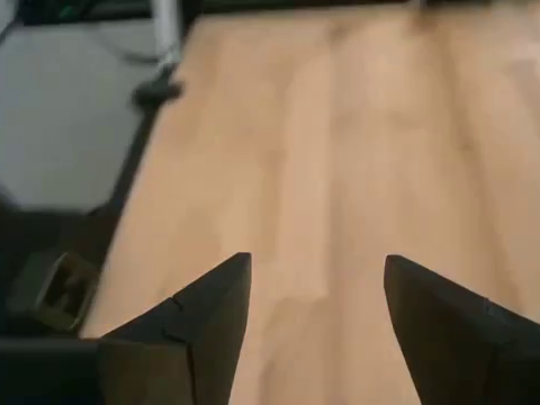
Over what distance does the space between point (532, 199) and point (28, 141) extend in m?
0.539

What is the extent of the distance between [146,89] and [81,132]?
0.301ft

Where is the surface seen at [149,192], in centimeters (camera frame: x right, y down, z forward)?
(-11.8, -0.9, 36.5)

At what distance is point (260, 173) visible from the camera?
1.173 feet

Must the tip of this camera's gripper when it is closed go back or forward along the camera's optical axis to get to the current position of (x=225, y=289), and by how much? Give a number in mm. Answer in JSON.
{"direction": "back", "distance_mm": 29}

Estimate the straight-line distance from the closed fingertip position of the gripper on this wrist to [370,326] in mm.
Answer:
181

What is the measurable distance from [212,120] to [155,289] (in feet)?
0.637

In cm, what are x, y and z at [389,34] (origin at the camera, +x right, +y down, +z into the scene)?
(15.0, -21.1, 44.8)

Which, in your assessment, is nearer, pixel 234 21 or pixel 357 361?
pixel 357 361

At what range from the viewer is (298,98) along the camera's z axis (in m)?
0.408

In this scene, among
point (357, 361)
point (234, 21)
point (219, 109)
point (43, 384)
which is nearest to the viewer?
point (43, 384)

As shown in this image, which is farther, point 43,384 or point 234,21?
point 234,21

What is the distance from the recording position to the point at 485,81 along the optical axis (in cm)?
38.0

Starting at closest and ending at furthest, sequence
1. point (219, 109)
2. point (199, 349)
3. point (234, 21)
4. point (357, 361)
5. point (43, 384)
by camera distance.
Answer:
point (43, 384)
point (199, 349)
point (357, 361)
point (219, 109)
point (234, 21)

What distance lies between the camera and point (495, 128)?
1.128 feet

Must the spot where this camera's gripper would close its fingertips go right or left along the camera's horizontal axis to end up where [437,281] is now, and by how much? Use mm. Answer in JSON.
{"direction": "right", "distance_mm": 22}

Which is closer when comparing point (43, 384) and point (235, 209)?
point (43, 384)

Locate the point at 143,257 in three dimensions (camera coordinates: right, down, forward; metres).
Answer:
(-0.111, 0.048, 0.327)

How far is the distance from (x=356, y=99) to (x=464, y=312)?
1.173ft

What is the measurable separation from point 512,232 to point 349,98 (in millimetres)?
209

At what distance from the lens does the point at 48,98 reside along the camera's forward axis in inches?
19.35

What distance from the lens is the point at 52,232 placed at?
0.353 m

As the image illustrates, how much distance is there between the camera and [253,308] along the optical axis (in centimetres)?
28.5

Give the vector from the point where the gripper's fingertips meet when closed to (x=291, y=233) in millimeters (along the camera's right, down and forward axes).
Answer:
(3, 7, 208)

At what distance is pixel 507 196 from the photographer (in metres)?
0.302

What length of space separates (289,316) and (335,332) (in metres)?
0.037

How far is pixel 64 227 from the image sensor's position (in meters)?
0.353
